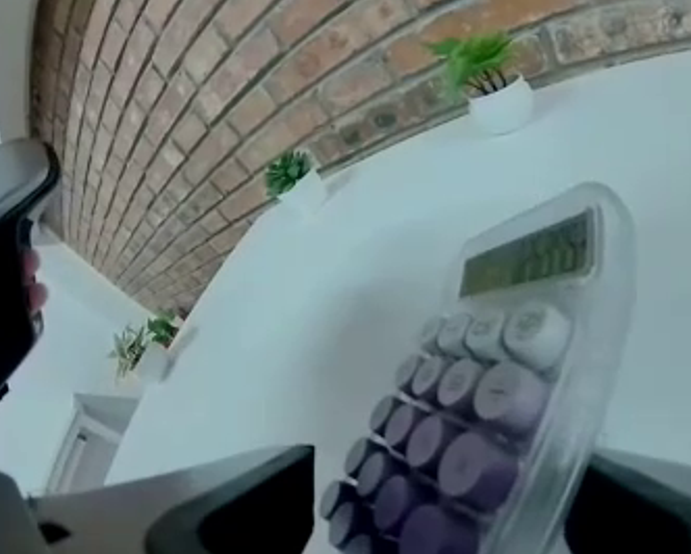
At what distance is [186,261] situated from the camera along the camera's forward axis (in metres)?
1.063

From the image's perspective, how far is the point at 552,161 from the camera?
0.194 metres

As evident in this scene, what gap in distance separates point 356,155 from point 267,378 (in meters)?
0.354

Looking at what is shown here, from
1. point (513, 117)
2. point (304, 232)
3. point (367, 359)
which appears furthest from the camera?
point (304, 232)

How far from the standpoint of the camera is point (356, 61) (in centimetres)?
36.4

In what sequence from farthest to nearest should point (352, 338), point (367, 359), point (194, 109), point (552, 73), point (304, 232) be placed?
point (194, 109), point (304, 232), point (552, 73), point (352, 338), point (367, 359)

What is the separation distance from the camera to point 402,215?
28.3cm

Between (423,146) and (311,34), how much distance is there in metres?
0.208

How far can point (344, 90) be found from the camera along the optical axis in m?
0.403

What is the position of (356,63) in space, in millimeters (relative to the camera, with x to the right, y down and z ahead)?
(2, -271, 367)

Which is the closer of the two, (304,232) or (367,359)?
(367,359)

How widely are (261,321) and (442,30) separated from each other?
0.374 meters

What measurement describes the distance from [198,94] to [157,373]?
44.4 cm

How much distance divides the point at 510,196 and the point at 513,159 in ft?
0.178

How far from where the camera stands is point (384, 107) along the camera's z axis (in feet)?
1.305

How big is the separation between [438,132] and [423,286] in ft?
0.845

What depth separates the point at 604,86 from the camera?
0.694ft

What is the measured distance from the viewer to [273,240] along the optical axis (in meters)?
0.490

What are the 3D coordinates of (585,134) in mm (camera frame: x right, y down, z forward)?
(181, -119, 188)

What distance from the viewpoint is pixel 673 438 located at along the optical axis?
0.062 meters

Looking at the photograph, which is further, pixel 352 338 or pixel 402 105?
pixel 402 105

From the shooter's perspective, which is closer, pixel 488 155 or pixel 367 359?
pixel 367 359

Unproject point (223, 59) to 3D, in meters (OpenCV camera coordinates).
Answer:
(-0.199, -0.324, 0.437)
